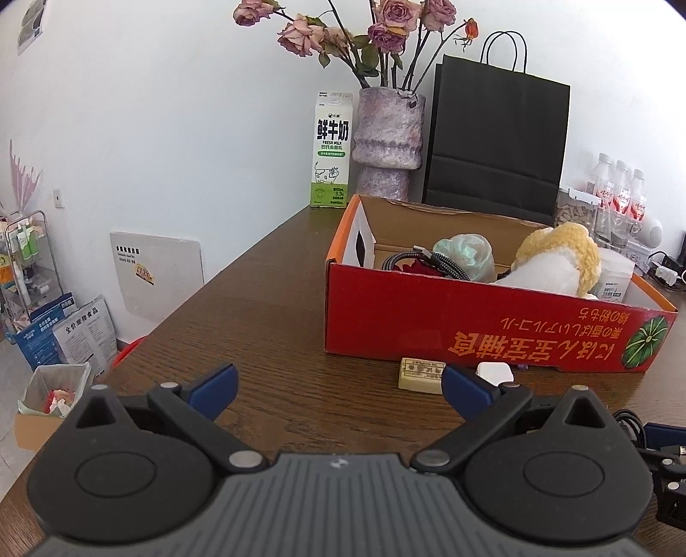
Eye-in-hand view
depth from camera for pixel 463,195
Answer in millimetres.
Measured from the camera, pixel 463,195 is 532 mm away.
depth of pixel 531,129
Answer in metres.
From where the picture was taken, pixel 531,129 is about 0.449 m away.
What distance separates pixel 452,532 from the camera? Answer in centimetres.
The estimated depth of pixel 452,532 from the camera is 3.8 cm.
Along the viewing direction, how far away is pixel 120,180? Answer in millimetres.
Pixel 120,180 appears at a camera distance of 807 mm.
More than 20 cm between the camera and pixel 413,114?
Yes
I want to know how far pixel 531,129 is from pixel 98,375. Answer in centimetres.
Straight-line distance, pixel 531,129 to pixel 98,375: 157.8 cm.
